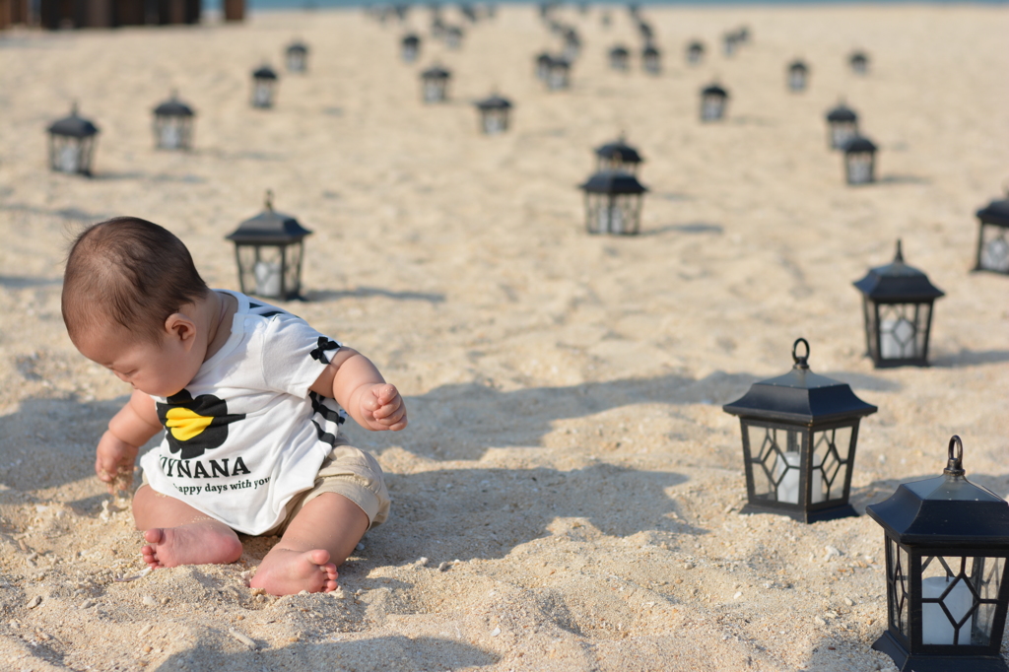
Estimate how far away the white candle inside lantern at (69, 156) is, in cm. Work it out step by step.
Endpoints: (69, 140), (68, 172)
True span ~ 24.7 cm
Span in pixels = sqrt((69 - 68)**2 + (172 - 140)**2) = 32 px
Focal length ~ 910 px
Depth = focal length * true span / span in pixels = 910 * 24.7 / 32 = 702.4 cm
